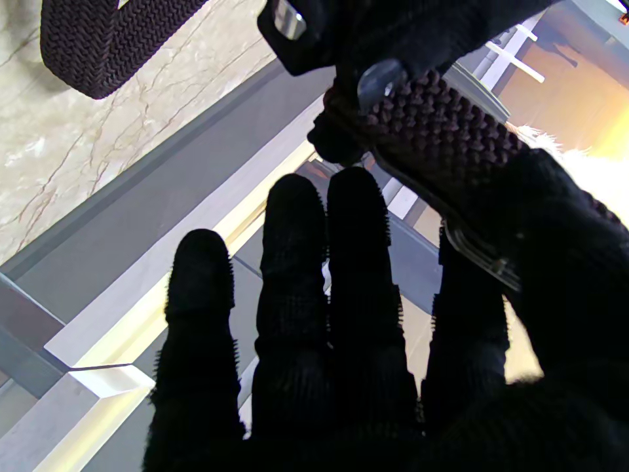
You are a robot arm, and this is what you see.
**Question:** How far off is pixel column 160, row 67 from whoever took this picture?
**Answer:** 35 cm

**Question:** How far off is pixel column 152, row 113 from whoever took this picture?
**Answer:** 39 cm

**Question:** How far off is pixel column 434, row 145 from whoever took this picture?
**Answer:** 9 cm

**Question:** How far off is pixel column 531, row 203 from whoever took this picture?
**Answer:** 7 cm

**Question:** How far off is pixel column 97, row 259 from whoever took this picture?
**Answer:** 39 cm

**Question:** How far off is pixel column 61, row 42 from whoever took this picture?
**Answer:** 21 cm

